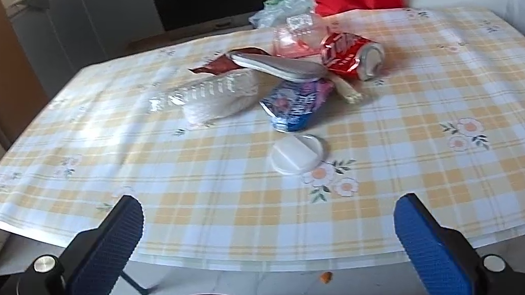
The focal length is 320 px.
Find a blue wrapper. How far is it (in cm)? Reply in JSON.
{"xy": [295, 101], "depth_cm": 45.2}
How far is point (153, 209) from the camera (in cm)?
36.8
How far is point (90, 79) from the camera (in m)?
0.786
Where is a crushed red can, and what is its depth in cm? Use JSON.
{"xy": [350, 52], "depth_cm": 51.3}
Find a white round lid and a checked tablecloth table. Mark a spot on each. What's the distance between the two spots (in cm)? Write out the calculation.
White round lid: pixel (299, 153), depth ≈ 38.6 cm
Checked tablecloth table: pixel (473, 111), depth ≈ 37.9 cm
Offset in the image plane ≈ 25.7 cm
Depth offset = 38.6 − 37.9 = 0.7 cm
Straight-line distance = √(offset in the image plane² + depth offset²) = √(25.7² + 0.7²) = 25.7 cm
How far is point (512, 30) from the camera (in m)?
0.532
